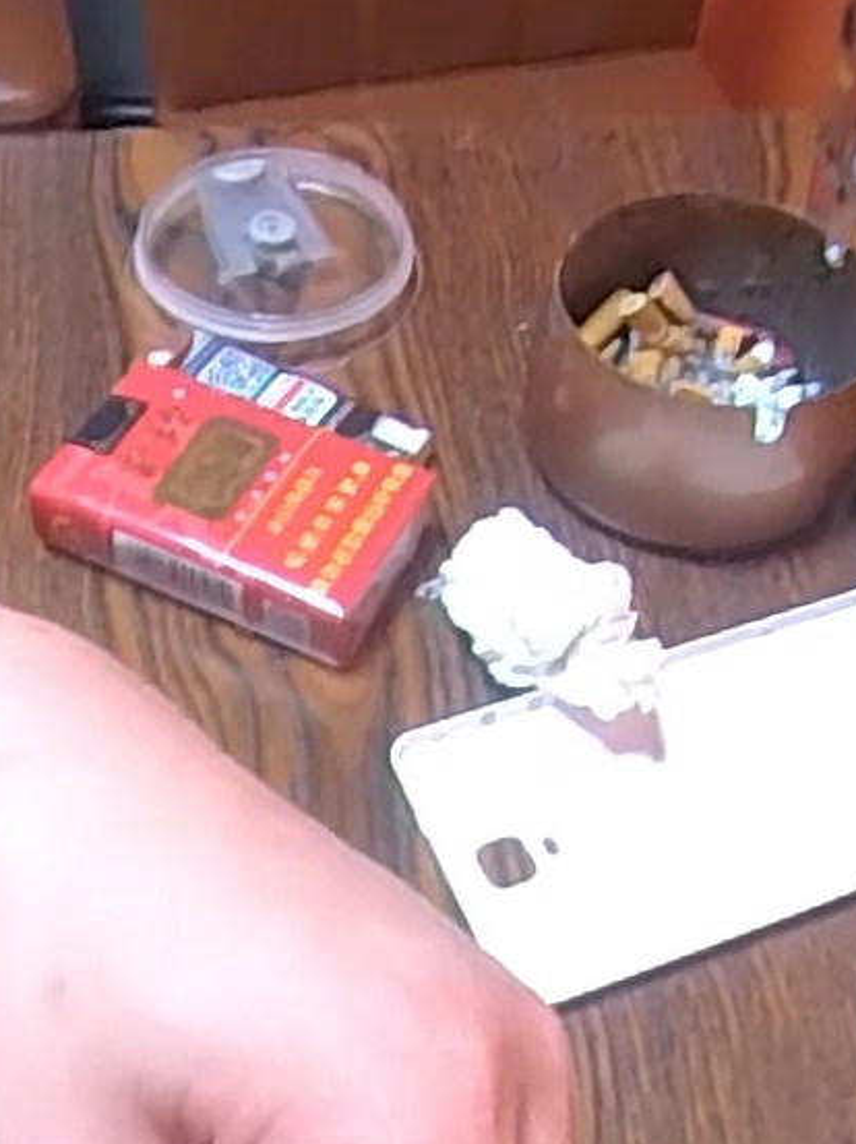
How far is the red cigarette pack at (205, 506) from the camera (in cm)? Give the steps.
Edge pixels: (56, 447), (393, 591)
Real size ≈ 9.1 cm
Apparent size = √((393 − 56)² + (591 − 447)²) = 366 px
Focal length ≈ 1460 px
Distance from the camera = focal length × real size / apparent size = 1460 × 9.1 / 366 = 36.3 cm
